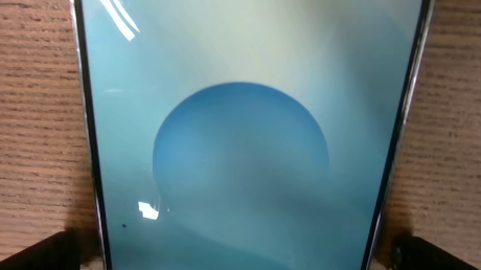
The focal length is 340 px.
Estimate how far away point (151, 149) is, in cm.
8.5
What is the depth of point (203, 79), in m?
0.079
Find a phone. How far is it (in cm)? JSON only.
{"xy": [250, 44], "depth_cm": 7.6}
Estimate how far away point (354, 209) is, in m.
0.091
